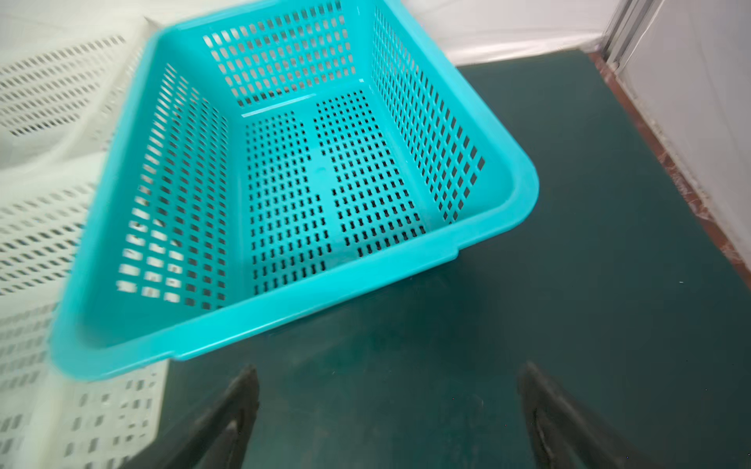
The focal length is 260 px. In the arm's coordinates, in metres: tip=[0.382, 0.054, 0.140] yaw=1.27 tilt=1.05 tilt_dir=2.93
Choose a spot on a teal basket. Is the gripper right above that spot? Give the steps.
Teal basket: pixel (314, 162)
Where the gripper would land: (407, 394)
Offset right in the picture ≈ -0.101 m
Offset up in the picture ≈ 0.225 m
Picture right, in the arm's axes = (cos(yaw), sin(yaw)) = (cos(1.27), sin(1.27)) = (0.296, 0.955)
Picture up, in the arm's axes = (-sin(yaw), cos(yaw)) = (-0.955, 0.296)
Move = offset right × picture right + offset up × picture up = -0.101 × (0.296, 0.955) + 0.225 × (-0.955, 0.296) = (-0.245, -0.030) m
Target = tip + move = (0.382, 0.054) + (-0.245, -0.030) = (0.137, 0.024) m
Length of the move = √((-0.245)² + (-0.030)²) = 0.247 m
Lined up (within 0.02 m)? 0.247 ≥ 0.02, so no
